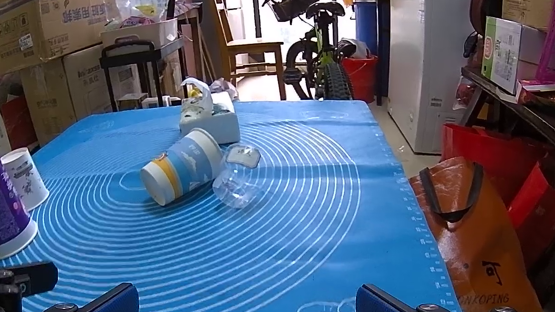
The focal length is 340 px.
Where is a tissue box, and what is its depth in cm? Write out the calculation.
Location: (221, 125)
Opposite edges: (180, 125), (236, 116)
Apparent size = √((236 − 180)² + (125 − 116)²) = 57 px
Physical size ≈ 8.7 cm
Distance from the camera = focal length × physical size ÷ apparent size = 340 × 8.7 ÷ 57 = 51.9 cm
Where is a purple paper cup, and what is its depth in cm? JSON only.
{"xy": [6, 226], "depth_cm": 31.2}
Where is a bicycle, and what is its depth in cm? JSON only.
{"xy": [290, 0], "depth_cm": 136.3}
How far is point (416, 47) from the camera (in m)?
1.249
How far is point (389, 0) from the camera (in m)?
1.623
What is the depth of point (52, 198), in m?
0.429
